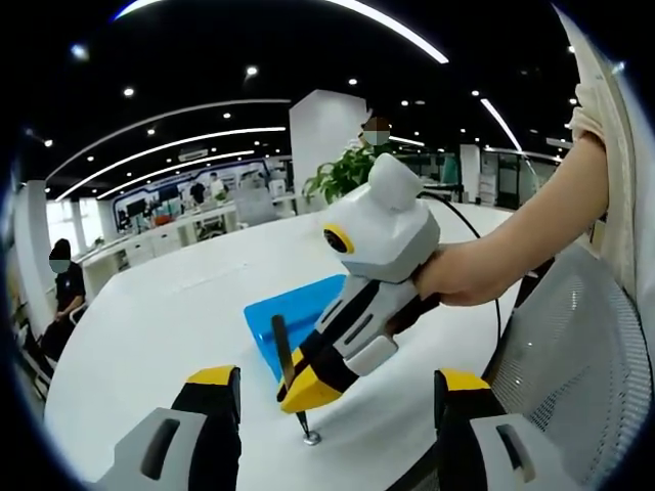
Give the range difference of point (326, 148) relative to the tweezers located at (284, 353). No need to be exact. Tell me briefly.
By about 2.6m.
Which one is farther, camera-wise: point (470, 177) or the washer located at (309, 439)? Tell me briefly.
point (470, 177)
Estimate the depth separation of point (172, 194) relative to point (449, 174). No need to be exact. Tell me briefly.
That's about 2.2m.
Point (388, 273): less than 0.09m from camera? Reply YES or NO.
NO.
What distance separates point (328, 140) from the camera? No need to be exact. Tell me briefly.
It's 2.7m away.
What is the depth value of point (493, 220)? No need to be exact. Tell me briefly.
Close to 0.9m.
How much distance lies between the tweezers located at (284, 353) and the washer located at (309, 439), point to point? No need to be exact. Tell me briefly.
It comes to 0.1m.
